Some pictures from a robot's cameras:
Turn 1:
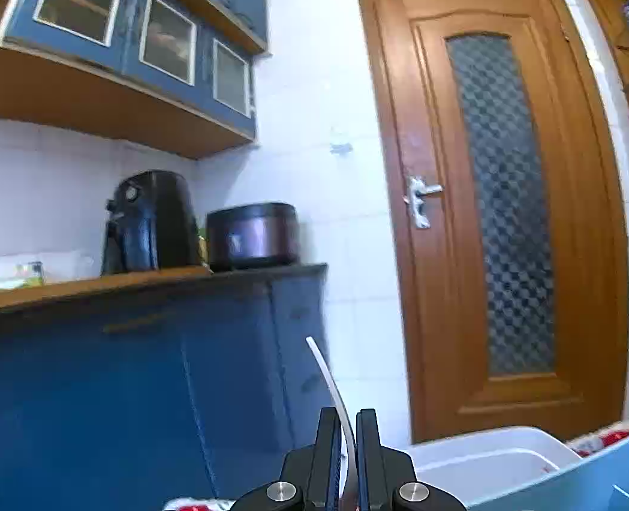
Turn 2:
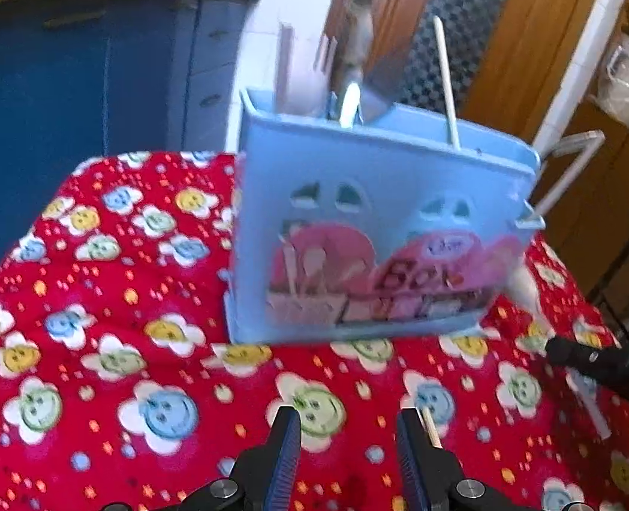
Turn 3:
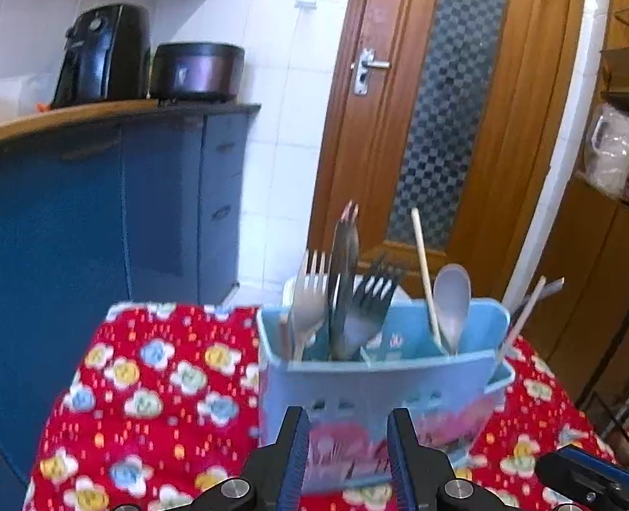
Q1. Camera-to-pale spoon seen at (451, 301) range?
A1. The camera is 26 cm from the pale spoon seen at (451, 301).

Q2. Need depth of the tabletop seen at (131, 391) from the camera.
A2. 32 cm, roughly.

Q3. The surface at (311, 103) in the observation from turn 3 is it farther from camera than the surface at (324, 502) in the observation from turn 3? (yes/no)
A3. Yes.

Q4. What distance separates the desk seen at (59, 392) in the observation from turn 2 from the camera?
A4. It's about 15 cm away.

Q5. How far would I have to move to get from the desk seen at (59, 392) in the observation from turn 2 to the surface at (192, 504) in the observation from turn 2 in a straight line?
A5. ~14 cm

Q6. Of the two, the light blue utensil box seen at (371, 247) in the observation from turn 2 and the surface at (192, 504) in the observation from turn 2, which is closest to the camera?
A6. The surface at (192, 504) in the observation from turn 2 is nearer.

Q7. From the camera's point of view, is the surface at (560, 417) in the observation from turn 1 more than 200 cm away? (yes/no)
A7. No.

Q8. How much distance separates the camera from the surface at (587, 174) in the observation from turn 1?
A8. Somewhere near 104 cm.

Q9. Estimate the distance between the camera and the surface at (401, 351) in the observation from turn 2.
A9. Maybe 22 cm.

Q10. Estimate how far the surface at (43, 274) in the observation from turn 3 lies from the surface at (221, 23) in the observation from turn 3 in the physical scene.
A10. About 120 cm.

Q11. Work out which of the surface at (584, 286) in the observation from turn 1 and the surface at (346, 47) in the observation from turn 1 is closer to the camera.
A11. Going with the surface at (584, 286) in the observation from turn 1.

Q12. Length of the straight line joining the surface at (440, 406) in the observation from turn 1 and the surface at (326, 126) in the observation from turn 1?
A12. ~114 cm

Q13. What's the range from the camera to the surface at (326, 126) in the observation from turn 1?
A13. I'd estimate 138 cm.

